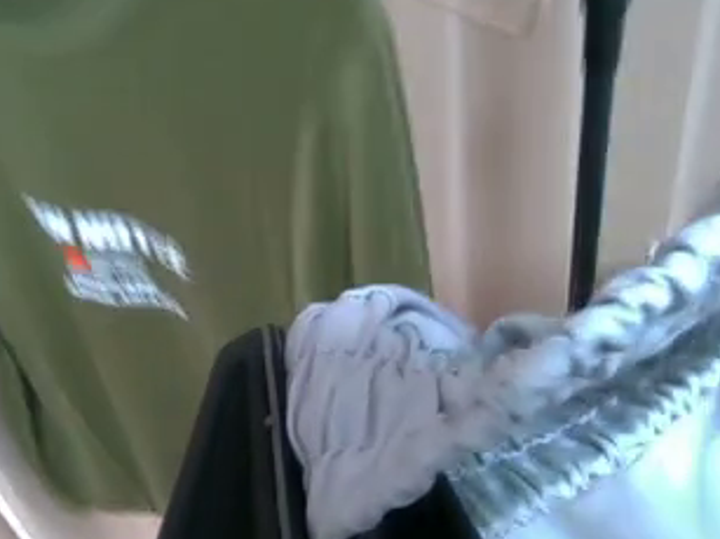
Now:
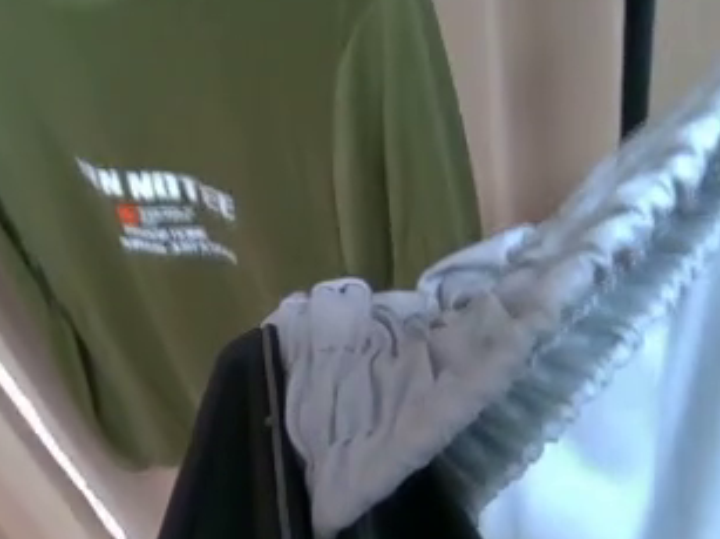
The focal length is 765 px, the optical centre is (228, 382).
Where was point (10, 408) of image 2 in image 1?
out of view
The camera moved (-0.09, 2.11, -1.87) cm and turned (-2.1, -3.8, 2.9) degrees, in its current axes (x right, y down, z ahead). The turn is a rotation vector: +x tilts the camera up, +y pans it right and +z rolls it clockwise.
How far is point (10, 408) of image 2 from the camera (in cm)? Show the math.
Match in image 1: out of view, so can't triangulate
Depth ≈ 83.4 cm
